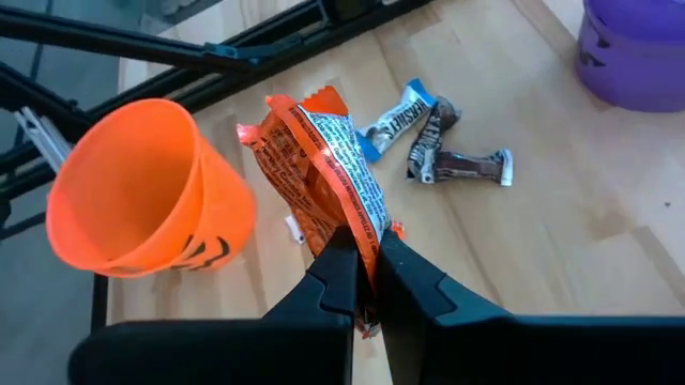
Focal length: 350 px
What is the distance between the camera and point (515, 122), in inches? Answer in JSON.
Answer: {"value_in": 12.2}
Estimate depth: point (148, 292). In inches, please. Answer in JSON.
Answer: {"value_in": 14.4}
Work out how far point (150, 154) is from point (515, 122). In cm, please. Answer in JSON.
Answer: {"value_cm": 34.3}
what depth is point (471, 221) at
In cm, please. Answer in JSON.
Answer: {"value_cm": 28.9}
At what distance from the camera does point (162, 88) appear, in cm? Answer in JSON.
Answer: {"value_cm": 45.9}
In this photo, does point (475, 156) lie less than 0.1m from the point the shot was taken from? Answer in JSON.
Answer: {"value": false}
